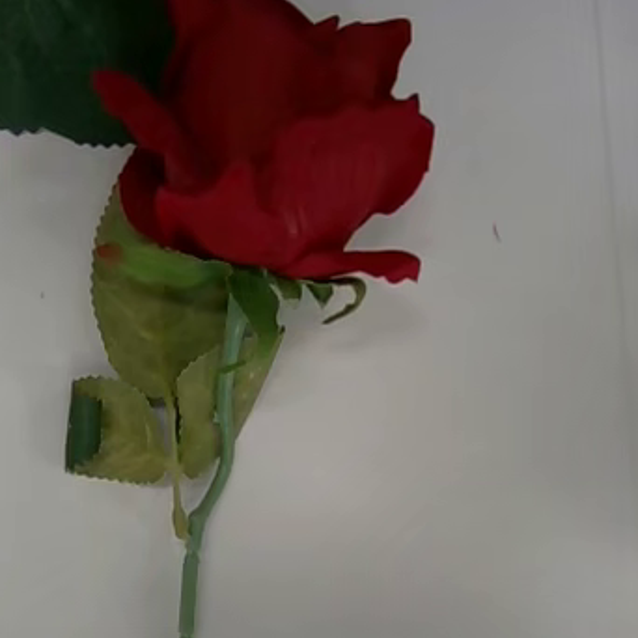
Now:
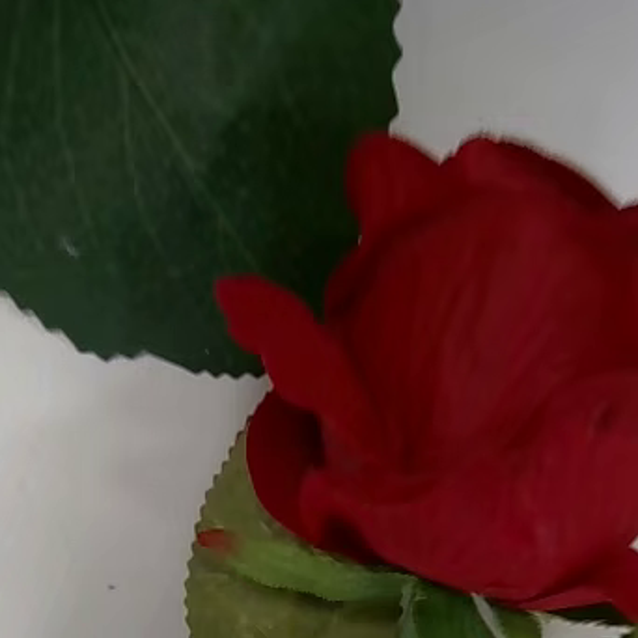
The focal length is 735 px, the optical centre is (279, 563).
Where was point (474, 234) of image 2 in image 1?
[236, 44]
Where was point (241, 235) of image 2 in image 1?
[101, 42]
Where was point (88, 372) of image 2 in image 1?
[5, 145]
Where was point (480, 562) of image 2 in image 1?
[258, 238]
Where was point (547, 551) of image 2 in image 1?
[292, 230]
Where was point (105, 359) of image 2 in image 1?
[16, 134]
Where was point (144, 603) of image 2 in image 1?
[65, 306]
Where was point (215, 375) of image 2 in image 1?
[93, 146]
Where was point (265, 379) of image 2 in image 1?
[127, 146]
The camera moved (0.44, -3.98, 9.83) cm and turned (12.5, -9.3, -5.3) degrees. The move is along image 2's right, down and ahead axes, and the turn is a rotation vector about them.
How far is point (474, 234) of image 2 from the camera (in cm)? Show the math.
Same point in image 1: (236, 44)
Lens distortion: too large to triangulate
Depth ≈ 9.1 cm
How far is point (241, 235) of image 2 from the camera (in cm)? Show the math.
Same point in image 1: (101, 42)
Lens distortion: too large to triangulate
Depth ≈ 13.5 cm
